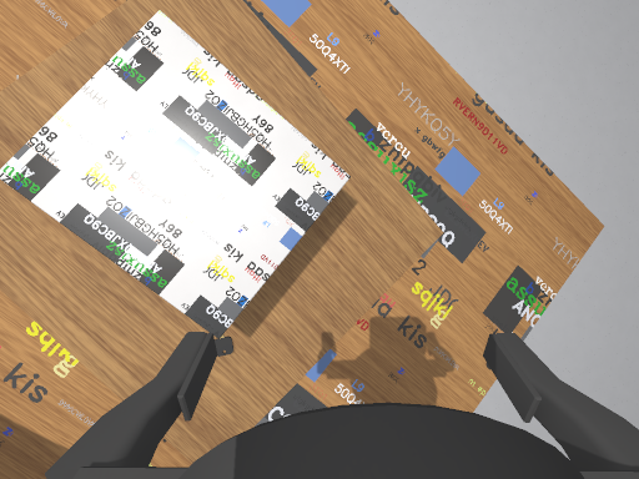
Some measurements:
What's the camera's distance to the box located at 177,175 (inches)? 10
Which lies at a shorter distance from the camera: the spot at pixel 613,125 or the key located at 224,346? key located at 224,346
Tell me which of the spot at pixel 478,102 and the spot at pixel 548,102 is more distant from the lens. spot at pixel 548,102
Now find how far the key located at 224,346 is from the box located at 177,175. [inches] 8
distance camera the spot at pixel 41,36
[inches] 12
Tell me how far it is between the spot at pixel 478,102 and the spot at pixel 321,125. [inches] 9
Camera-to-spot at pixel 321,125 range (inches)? 14
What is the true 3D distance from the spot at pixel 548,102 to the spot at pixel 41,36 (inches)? 74
